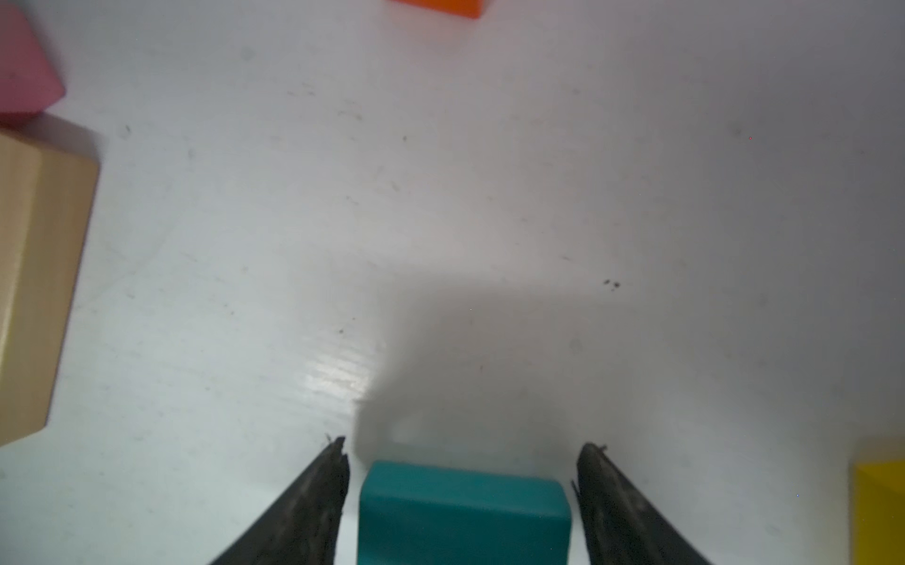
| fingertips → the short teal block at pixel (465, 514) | 0.014 metres |
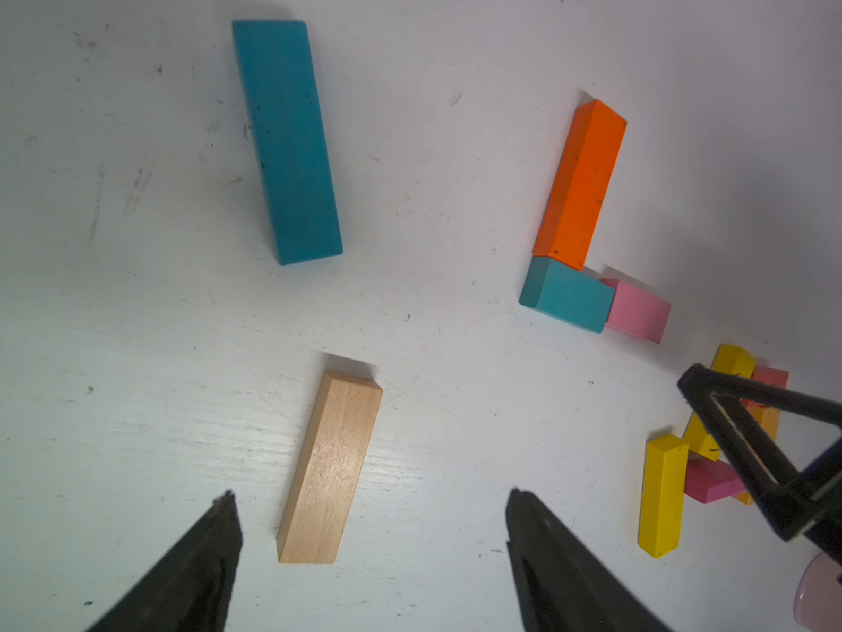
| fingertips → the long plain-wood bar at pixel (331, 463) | 0.085 metres |
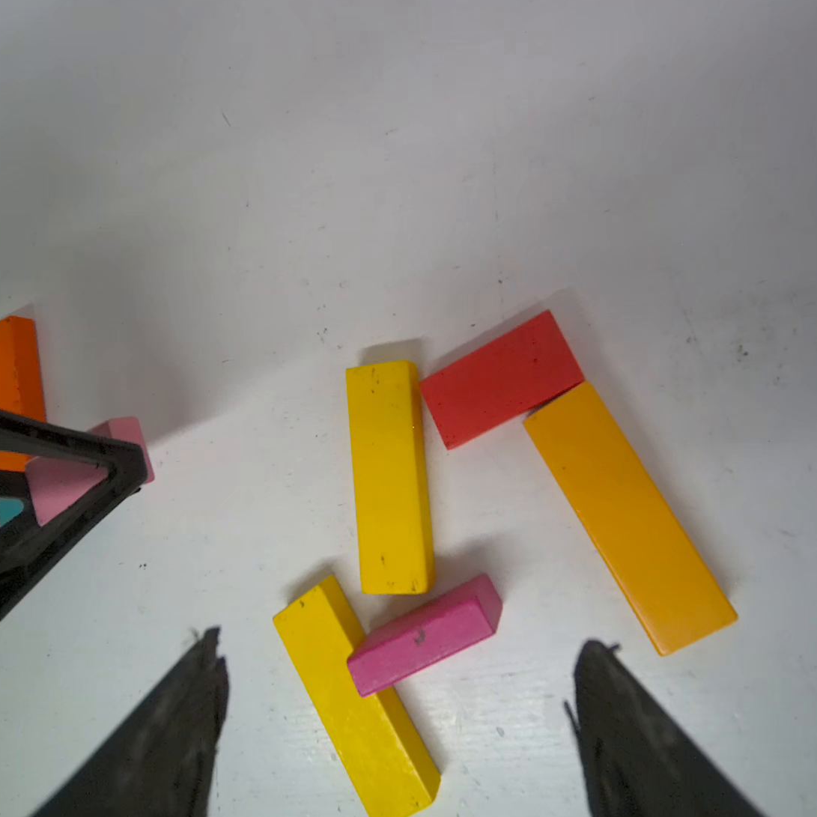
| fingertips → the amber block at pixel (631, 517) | 0.123 metres |
